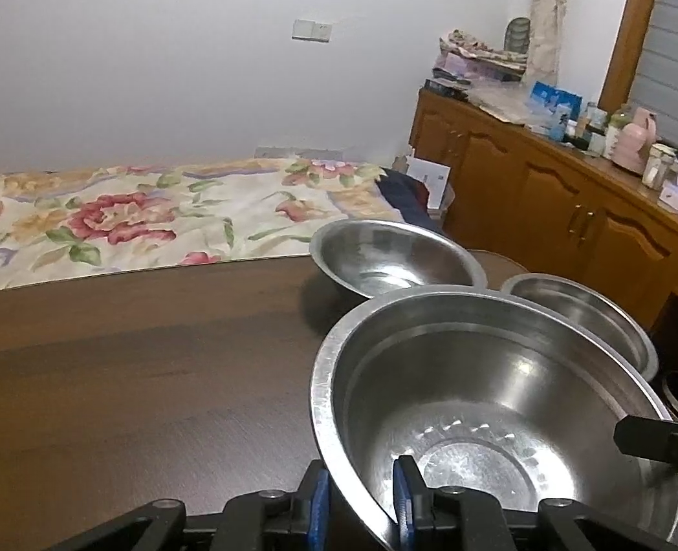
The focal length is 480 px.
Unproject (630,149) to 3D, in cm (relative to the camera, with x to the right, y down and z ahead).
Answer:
(99.2, -48.6, 142.6)

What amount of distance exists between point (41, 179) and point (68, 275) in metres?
0.57

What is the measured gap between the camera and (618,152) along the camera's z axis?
148.8cm

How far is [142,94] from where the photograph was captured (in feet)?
5.92

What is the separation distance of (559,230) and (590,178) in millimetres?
215

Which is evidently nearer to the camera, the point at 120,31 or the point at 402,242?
the point at 402,242

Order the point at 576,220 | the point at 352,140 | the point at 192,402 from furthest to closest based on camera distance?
the point at 352,140 > the point at 576,220 > the point at 192,402

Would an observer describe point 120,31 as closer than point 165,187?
No

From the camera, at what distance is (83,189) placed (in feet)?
3.76

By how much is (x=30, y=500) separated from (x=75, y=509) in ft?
0.09

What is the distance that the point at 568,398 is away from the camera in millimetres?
221

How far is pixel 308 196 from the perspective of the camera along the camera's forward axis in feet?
4.22

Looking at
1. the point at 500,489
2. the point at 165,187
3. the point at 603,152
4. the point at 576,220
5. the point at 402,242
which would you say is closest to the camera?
the point at 500,489

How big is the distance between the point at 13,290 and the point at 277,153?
76.62 inches

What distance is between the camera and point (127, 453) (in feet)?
0.71

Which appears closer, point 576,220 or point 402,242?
point 402,242

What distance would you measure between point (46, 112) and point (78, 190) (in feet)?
2.87

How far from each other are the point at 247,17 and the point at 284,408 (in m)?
1.97

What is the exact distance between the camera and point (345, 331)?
0.661ft

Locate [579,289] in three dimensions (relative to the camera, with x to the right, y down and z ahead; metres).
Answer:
(0.198, 0.006, 0.366)

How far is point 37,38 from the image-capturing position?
1487 millimetres

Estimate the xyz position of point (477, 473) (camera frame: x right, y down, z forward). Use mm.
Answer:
(64, 90, 202)

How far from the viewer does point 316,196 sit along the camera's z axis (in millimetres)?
1295
